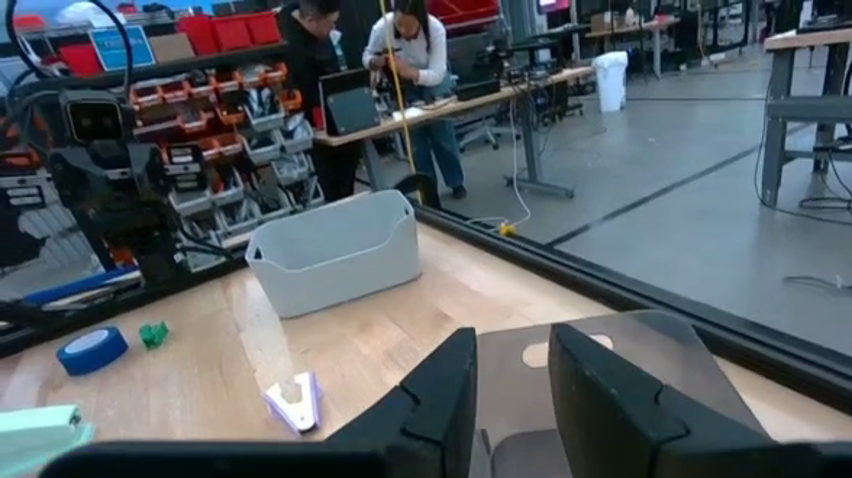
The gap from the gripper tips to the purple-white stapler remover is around 31.1 cm.
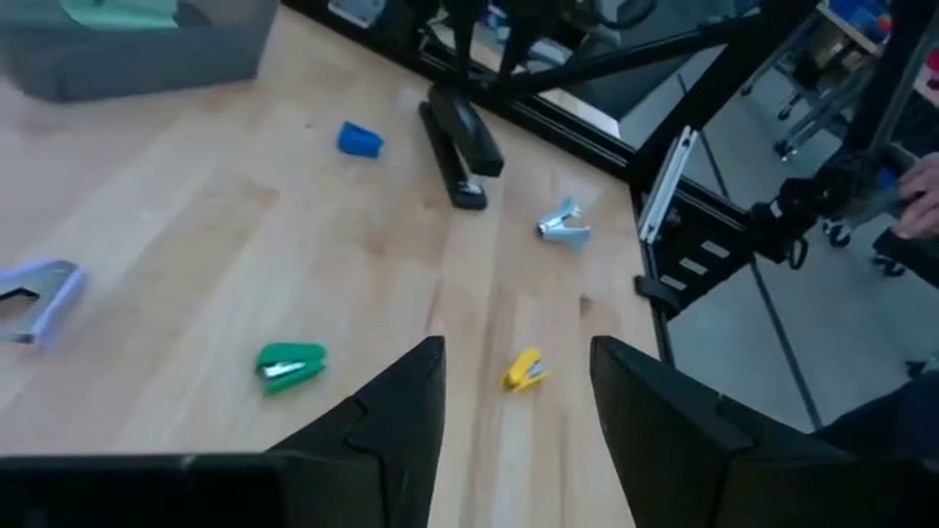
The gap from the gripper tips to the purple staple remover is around 27.0 cm.
